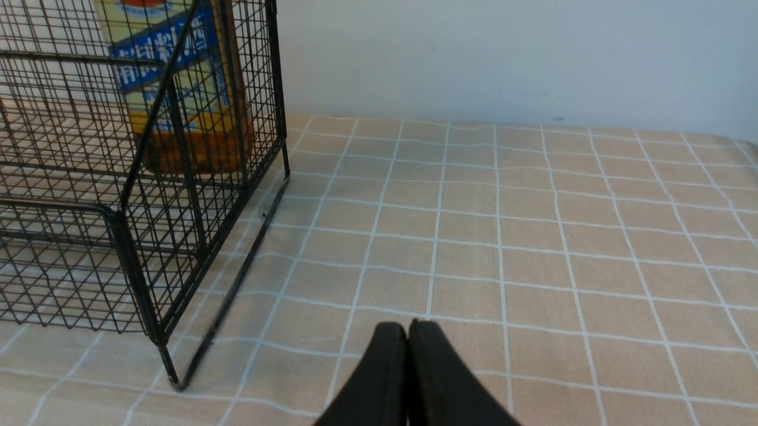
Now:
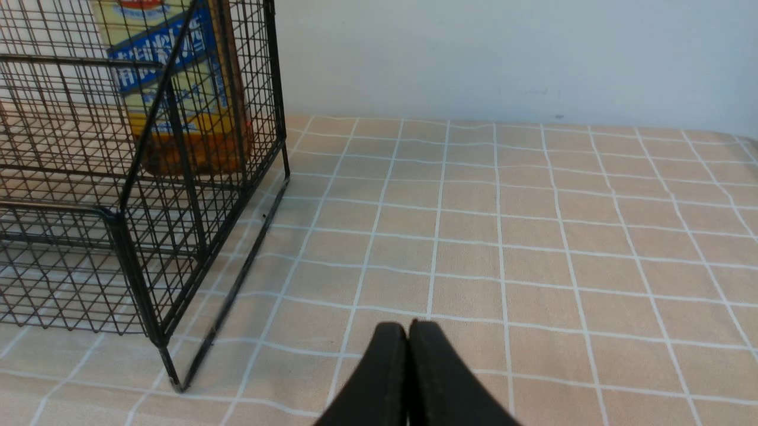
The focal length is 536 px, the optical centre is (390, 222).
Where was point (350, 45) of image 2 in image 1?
[351, 45]
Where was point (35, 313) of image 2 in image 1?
[35, 311]
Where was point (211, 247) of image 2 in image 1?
[211, 246]
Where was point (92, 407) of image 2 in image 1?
[91, 405]
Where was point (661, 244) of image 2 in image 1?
[660, 247]
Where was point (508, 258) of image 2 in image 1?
[508, 260]
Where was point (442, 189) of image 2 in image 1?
[442, 190]
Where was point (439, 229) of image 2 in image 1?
[438, 230]
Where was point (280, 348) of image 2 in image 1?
[280, 347]
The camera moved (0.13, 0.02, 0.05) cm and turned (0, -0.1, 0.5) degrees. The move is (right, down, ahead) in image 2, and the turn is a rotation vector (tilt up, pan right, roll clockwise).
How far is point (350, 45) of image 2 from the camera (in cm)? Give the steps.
Match in image 1: (351, 45)
Lens distortion: small
With the camera's turn undone = (351, 45) rotated by (0, 0.1, -0.5) degrees = (350, 45)
Parallax in x = 350 - 350 = 0 px, too small to triangulate
Estimated depth ≈ 71.9 cm
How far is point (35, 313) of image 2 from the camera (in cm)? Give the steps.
Match in image 1: (35, 311)
Lens distortion: small
With the camera's turn undone = (35, 311) rotated by (0, 0.1, -0.5) degrees = (37, 314)
Parallax in x = 37 - 35 = 2 px, too small to triangulate
Estimated depth ≈ 46.4 cm
